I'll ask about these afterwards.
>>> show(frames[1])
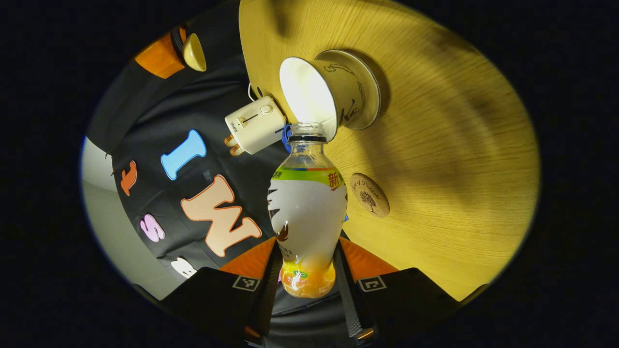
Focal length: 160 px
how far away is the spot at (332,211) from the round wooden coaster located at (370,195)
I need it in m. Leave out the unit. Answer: 0.140
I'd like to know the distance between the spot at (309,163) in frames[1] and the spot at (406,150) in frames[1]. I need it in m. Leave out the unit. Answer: 0.083
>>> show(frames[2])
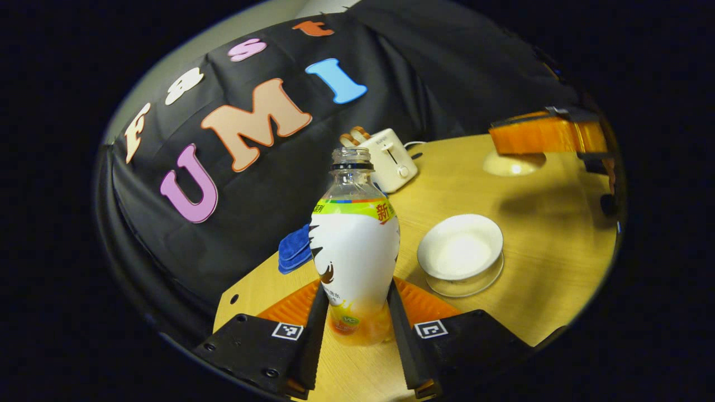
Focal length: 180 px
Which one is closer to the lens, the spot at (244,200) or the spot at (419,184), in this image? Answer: spot at (419,184)
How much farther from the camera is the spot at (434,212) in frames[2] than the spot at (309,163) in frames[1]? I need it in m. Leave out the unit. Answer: 0.205
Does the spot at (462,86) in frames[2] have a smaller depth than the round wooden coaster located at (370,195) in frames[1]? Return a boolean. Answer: false
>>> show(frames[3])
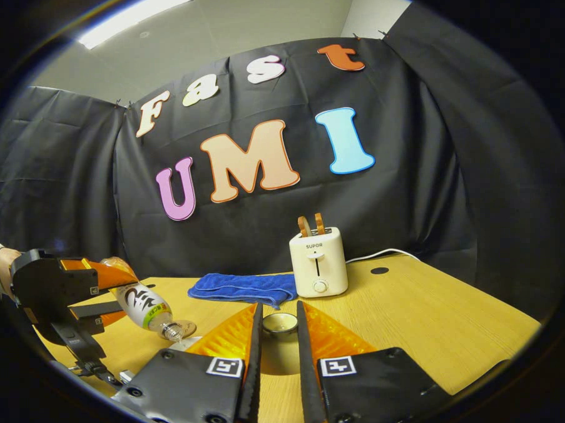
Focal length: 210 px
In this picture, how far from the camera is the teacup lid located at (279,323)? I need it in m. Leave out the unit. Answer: 0.115
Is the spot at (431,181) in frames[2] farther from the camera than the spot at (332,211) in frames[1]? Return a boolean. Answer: true
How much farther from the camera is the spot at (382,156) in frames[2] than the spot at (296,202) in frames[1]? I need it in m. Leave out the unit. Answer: 0.331
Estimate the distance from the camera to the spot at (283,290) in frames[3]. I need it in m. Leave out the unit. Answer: 0.477
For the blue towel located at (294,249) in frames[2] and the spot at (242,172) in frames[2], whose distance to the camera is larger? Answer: spot at (242,172) in frames[2]
